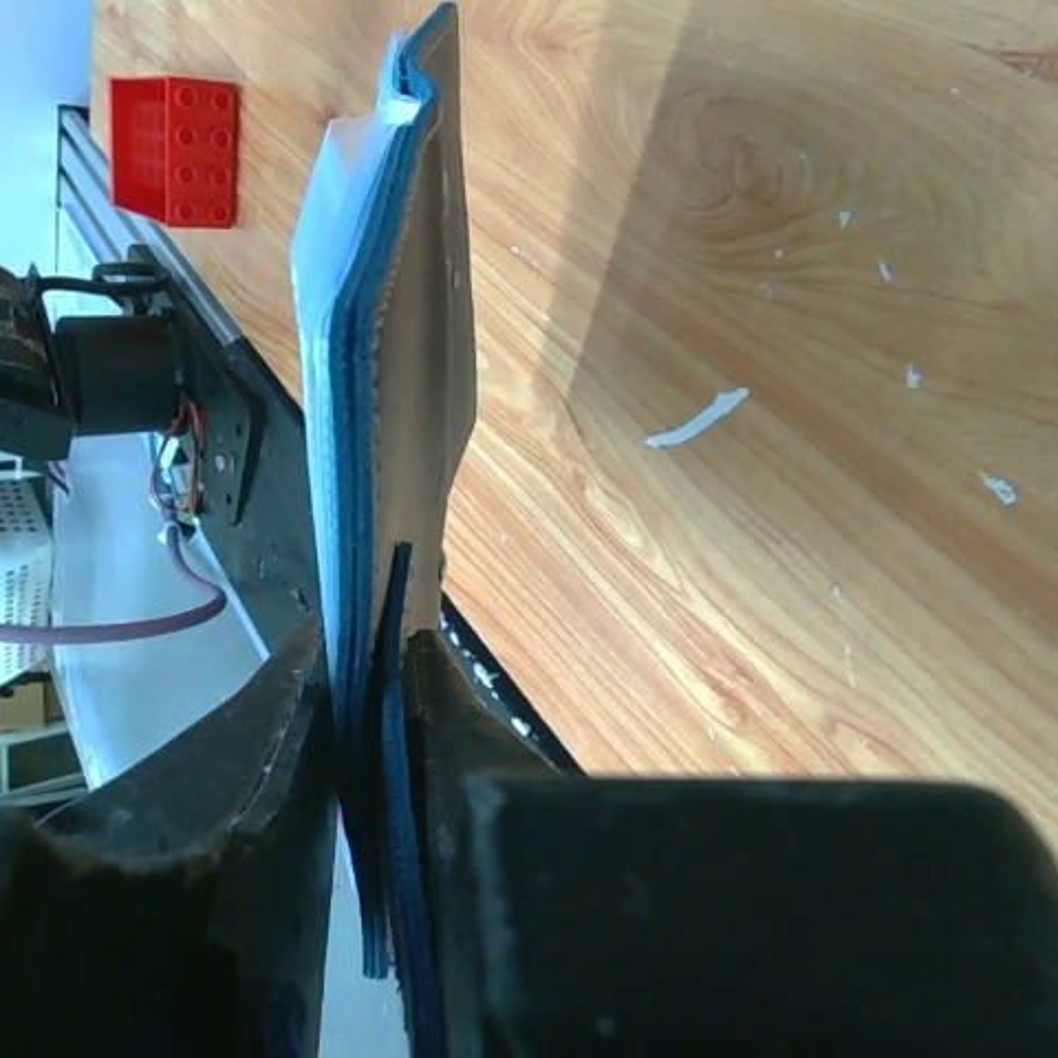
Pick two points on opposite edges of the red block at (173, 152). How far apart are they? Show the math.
Actual size ≈ 6.3 cm
Edges: (173, 78), (173, 225)
Size in the image = 225 - 78 = 147 px
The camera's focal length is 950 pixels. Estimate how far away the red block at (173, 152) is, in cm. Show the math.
Distance from the camera = focal length · actual size / size in the image = 950 · 6.3 / 147 = 40.7 cm
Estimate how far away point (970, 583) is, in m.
0.175
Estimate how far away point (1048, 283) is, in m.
0.158
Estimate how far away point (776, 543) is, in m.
0.211
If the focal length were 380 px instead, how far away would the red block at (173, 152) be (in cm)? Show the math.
Distance from the camera = focal length · actual size / size in the image = 380 · 6.3 / 147 = 16.3 cm
